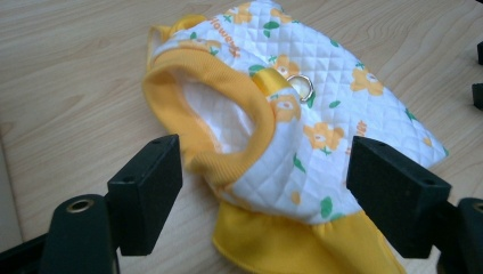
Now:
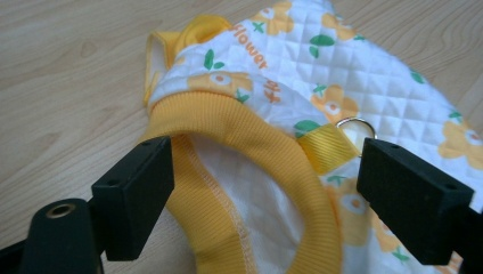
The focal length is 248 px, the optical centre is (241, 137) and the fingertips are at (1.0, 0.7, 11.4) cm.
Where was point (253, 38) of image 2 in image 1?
[224, 25]
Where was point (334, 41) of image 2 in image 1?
[279, 25]
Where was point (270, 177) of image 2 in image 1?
[233, 101]
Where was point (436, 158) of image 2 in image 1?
[349, 92]
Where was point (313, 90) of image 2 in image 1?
[268, 60]
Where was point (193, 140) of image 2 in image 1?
[182, 89]
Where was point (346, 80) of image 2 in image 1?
[289, 50]
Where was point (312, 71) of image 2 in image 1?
[267, 47]
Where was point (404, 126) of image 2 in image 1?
[329, 75]
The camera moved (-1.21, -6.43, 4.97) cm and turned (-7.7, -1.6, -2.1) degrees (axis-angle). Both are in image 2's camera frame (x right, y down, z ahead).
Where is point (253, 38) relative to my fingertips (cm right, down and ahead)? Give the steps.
In image 1: (224, 25)
Lens distortion: small
Without the rotation = (224, 25) rotated by (7.7, 1.6, 2.1) degrees = (235, -18)
Disparity in y = -18 - 38 = -56 px
Pixels from centre = -18 - 137 = -155 px
Depth = (focal length * move down - pixels from centre * move ahead) / disparity = (248 * (-6.43) - (-155) * 4.97) / (-56) = (-1594.64 - (-770.35)) / (-56) = -824.29 / (-56) = 14.7 cm
Right of the camera = (x - centre x) * depth / focal length = (253 - 241) * 14.7 / 248 = 0.7 cm
Down from the camera = (y - centre y) * depth / focal length = (38 - 137) * 14.7 / 248 = -5.9 cm
From the fingertips = (right, down, depth) - fingertips = (0.7, -5.9, 14.7) - (1.0, 0.7, 11.4) = (-0.3, -6.6, 3.3) cm
Would closing now pinch that exact spot? no
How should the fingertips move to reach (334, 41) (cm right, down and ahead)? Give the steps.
In image 1: (279, 25)
Lens distortion: small
Without the rotation = (279, 25) rotated by (7.7, 1.6, 2.1) degrees = (294, -17)
Disparity in y = -17 - 41 = -58 px
Pixels from centre = -17 - 137 = -154 px
Depth = (focal length * move down - pixels from centre * move ahead) / disparity = (248 * (-6.43) - (-154) * 4.97) / (-58) = (-1594.64 - (-765.38)) / (-58) = -829.26 / (-58) = 14.3 cm
Right of the camera = (x - centre x) * depth / focal length = (334 - 241) * 14.3 / 248 = 5.4 cm
Down from the camera = (y - centre y) * depth / focal length = (41 - 137) * 14.3 / 248 = -5.5 cm
From the fingertips = (right, down, depth) - fingertips = (5.4, -5.5, 14.3) - (1.0, 0.7, 11.4) = (4.4, -6.2, 2.9) cm
Would closing now pinch that exact spot? no
